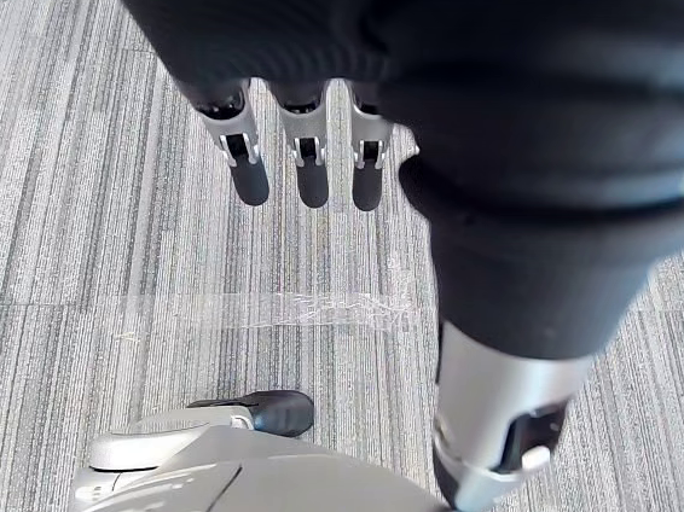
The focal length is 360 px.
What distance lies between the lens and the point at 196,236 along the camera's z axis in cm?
61.6

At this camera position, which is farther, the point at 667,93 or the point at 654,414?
the point at 654,414

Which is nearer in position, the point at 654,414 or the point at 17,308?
the point at 17,308

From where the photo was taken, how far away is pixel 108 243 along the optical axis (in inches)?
23.42

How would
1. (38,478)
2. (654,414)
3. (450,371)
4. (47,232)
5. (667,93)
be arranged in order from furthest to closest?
(654,414), (47,232), (38,478), (450,371), (667,93)

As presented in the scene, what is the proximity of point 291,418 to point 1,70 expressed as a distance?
763 millimetres

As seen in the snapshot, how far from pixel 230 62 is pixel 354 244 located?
595mm

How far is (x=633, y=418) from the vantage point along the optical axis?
0.641 meters

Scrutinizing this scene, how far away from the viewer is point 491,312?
5.0cm

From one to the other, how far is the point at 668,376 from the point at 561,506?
0.350m

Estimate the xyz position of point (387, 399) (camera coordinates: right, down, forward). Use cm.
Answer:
(7.4, 23.0, 58.2)

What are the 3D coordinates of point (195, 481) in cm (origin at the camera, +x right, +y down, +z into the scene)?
(-5.5, 8.4, 13.8)

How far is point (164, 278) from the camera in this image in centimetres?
58.9

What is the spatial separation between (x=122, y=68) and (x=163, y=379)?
56.3 cm

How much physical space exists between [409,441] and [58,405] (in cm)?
51.1

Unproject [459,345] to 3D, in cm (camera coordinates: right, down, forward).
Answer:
(1.9, 1.4, 5.7)

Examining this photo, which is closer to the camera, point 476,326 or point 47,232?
point 476,326

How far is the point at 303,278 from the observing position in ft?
2.035

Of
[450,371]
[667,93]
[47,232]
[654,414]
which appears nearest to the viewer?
[667,93]

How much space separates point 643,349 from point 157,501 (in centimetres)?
87.3

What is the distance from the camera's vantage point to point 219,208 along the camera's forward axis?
2.086ft

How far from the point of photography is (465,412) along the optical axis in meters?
0.062

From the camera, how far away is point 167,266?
595 millimetres
